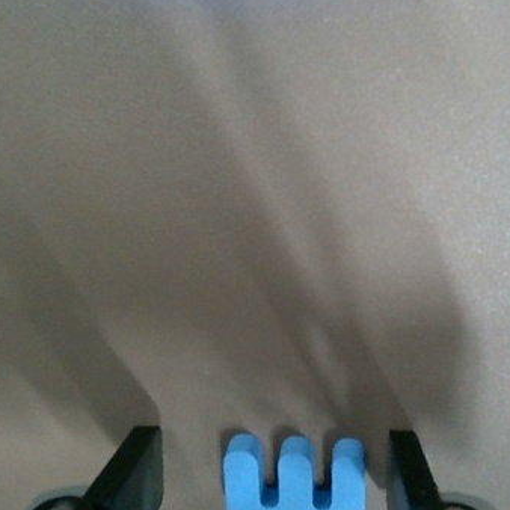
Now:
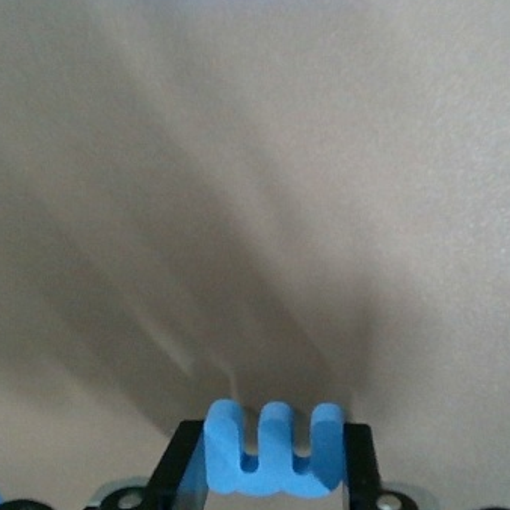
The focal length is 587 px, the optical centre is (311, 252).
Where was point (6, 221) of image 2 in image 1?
[19, 215]
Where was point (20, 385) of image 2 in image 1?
[8, 389]
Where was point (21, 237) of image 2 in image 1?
[33, 234]
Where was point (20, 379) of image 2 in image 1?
[9, 382]
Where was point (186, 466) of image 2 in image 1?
on the gripper
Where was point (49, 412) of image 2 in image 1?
[34, 421]
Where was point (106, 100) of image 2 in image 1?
[145, 103]
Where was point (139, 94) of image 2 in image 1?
[182, 101]
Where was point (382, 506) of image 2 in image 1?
on the gripper
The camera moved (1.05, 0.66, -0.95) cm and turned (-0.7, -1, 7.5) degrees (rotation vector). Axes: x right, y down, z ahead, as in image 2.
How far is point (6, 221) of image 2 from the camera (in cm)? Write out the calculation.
Same point in image 1: (19, 215)
Lens distortion: small
Without the rotation = (19, 215) rotated by (0.7, 1, -7.5) degrees = (29, 246)
Parallax in y = 246 − 221 = 25 px
Pixels from centre = 246 − 252 = -6 px
Depth = (focal length × move down − pixels from centre × move ahead) ÷ parallax = (587 × 0.66 − (-6) × (-0.95)) ÷ 25 = (387.42 − 5.7) ÷ 25 = 381.72 ÷ 25 = 15.3 cm
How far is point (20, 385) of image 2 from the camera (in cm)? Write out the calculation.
Same point in image 1: (8, 389)
Lens distortion: small
Without the rotation = (8, 389) rotated by (0.7, 1, -7.5) degrees = (41, 418)
Parallax in y = 418 − 385 = 33 px
Pixels from centre = 418 − 252 = 166 px
Depth = (focal length × move down − pixels from centre × move ahead) ÷ parallax = (587 × 0.66 − 166 × (-0.95)) ÷ 33 = (387.42 − (-157.7)) ÷ 33 = 545.12 ÷ 33 = 16.5 cm
